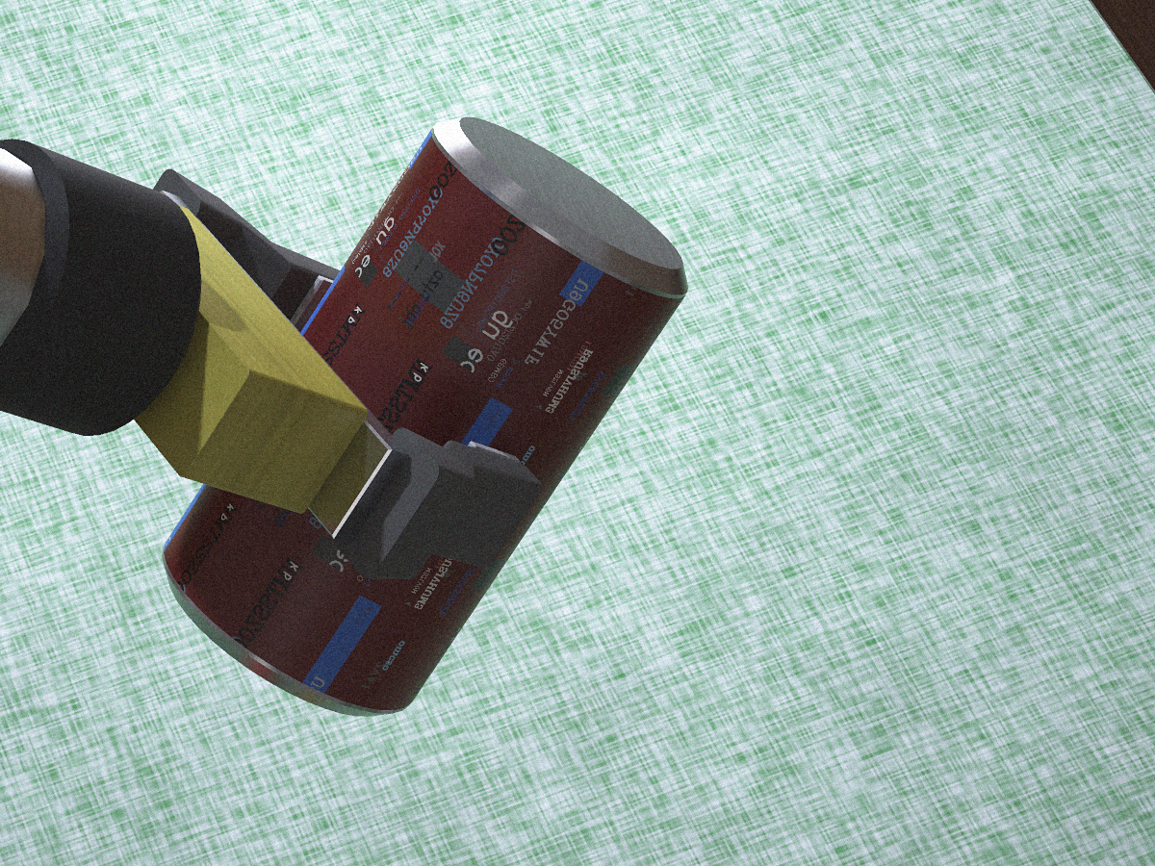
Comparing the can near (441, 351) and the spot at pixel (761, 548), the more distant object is the spot at pixel (761, 548).
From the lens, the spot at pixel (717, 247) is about 1.251 m away.
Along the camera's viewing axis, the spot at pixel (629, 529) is 1.178 m out.
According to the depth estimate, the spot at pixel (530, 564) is 1.170 m from the camera.
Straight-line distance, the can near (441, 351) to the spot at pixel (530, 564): 0.424 m.
